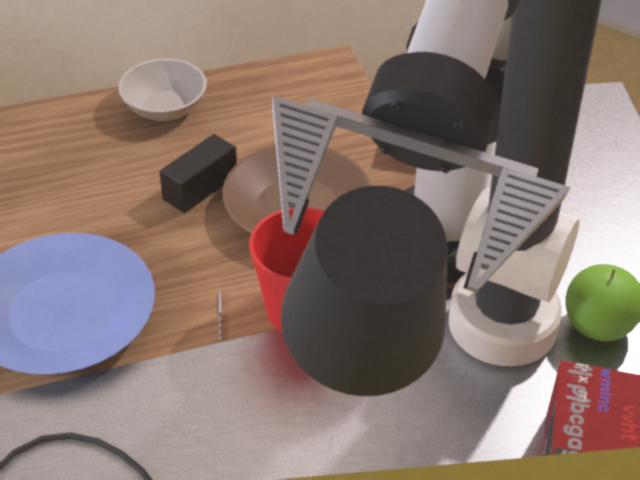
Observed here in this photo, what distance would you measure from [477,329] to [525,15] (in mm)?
312

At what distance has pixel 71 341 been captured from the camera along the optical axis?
3.190 feet

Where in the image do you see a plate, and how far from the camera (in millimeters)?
(70, 302), 1004 millimeters

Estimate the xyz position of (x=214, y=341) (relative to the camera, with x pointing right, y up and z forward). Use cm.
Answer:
(-9.2, -8.8, 97.9)

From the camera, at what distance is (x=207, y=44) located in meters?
1.578

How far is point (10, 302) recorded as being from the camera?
1.003m

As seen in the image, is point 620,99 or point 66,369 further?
point 620,99

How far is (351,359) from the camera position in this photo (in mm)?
545

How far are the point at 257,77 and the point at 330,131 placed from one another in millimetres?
676

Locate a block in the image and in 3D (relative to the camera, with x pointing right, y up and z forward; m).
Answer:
[197, 173], at (-0.117, 0.063, 1.076)

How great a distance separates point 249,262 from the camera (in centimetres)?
104.7

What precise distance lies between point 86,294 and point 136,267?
1.98 inches

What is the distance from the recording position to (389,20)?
62.34 inches

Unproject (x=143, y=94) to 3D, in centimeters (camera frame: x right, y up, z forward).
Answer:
(-19.0, 15.7, 121.4)

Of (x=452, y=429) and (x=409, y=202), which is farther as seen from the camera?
(x=452, y=429)

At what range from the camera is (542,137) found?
0.792 meters

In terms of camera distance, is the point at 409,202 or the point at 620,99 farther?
the point at 620,99

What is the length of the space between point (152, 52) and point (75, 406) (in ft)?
2.500

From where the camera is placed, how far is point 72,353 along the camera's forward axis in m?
0.958
